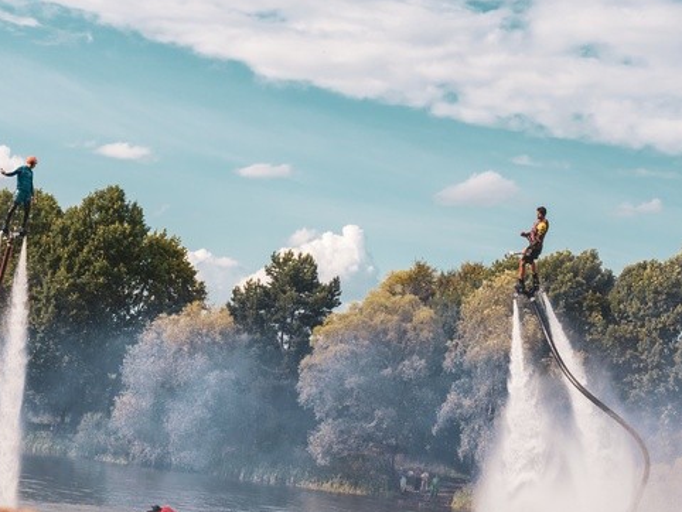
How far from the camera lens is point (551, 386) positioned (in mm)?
69138

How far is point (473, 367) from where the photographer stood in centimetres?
7793

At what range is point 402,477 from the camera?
3084 inches

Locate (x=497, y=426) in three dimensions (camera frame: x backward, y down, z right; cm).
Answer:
(-7526, 819, 751)

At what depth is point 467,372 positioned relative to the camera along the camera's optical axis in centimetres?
7867

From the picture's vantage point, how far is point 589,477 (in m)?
40.5

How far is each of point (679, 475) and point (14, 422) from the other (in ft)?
105

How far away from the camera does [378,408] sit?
258 feet

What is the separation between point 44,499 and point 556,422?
93.3 ft

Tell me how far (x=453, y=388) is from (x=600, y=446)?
113ft

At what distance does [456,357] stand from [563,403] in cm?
939

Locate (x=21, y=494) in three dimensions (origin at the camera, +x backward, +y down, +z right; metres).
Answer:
(-50.14, 7.53, -10.05)

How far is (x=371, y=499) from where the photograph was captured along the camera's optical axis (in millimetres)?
72583

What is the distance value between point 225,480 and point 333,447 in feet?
18.7

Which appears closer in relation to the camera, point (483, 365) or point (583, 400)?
point (583, 400)

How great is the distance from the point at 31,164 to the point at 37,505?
2292 cm

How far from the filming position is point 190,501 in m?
58.2

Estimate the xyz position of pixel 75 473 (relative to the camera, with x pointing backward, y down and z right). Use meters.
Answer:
(-66.43, 9.10, -11.09)

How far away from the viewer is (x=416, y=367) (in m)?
79.1
